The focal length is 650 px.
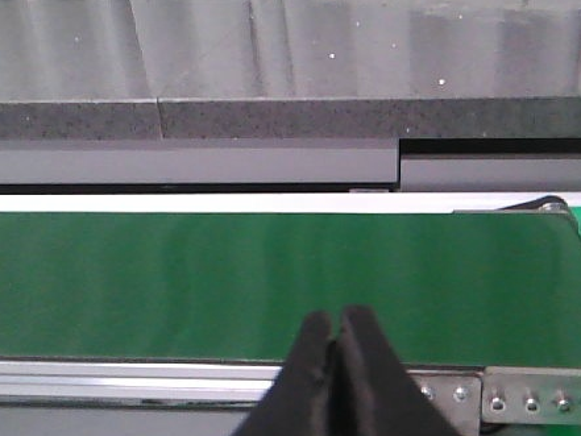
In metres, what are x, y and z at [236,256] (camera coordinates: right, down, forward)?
(-0.032, 0.023, 0.397)

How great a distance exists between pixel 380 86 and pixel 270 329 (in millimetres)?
347

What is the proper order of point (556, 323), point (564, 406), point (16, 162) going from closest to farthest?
point (564, 406) < point (556, 323) < point (16, 162)

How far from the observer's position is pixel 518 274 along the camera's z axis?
1.178ft

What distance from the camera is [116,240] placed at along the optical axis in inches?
16.69

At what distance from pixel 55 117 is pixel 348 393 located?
0.590 m

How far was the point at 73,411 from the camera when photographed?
1.291 feet

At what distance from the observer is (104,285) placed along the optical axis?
379 mm

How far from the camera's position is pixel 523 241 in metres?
0.391

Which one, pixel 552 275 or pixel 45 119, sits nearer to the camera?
pixel 552 275

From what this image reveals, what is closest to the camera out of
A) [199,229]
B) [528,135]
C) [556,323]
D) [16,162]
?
[556,323]

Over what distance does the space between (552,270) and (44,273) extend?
0.292 m

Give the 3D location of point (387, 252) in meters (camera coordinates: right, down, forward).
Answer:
(0.059, 0.021, 0.390)

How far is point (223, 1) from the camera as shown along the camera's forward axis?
43.73 inches

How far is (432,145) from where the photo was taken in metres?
0.614

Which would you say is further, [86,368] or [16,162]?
[16,162]

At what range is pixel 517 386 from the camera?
11.43 inches

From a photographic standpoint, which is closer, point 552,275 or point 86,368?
point 86,368

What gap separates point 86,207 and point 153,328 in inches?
12.44

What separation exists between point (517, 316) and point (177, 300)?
17.9 cm

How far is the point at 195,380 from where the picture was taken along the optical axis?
318 mm

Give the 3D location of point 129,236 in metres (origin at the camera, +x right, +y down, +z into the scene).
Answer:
(-0.103, 0.012, 0.428)

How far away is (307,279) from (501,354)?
0.116 metres
